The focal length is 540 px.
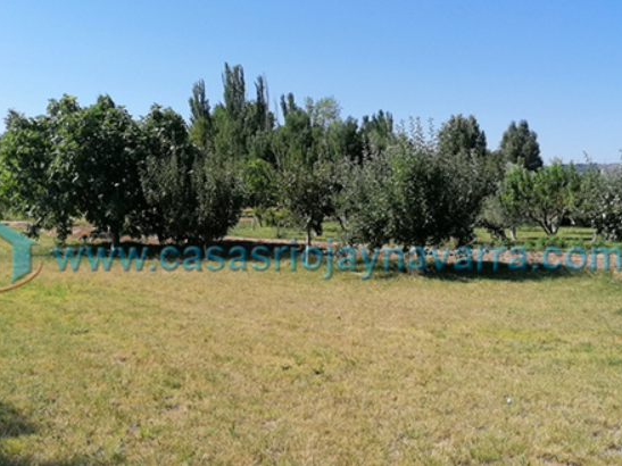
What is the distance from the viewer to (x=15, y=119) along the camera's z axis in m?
16.7

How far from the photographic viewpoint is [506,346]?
6468mm

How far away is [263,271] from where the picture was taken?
13.2m

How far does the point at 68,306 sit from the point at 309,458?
21.3ft

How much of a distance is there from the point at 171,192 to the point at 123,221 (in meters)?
2.40

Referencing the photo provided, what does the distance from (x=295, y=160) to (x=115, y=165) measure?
556cm

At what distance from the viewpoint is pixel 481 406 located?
4.49 metres

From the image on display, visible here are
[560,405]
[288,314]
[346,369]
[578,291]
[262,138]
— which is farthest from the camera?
[262,138]

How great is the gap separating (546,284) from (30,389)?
9.60 metres

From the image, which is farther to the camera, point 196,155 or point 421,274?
point 196,155

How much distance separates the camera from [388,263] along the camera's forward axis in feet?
43.4

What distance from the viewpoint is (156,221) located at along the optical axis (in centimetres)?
1670

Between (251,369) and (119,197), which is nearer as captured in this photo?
(251,369)

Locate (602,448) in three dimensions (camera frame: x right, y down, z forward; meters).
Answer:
(1.99, 1.47, 3.69)

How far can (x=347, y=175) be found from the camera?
1378cm

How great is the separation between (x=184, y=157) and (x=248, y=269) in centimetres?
499

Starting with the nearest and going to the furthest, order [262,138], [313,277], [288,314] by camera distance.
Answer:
[288,314] → [313,277] → [262,138]

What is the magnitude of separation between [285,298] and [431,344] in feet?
12.5

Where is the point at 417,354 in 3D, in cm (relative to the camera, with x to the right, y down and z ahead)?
(120, 135, 608)

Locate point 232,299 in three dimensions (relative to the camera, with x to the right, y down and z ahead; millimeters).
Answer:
(-1378, 1169, 9601)

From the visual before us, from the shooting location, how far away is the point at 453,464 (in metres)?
3.51

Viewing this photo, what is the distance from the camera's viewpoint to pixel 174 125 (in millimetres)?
17414

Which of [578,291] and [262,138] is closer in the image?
[578,291]
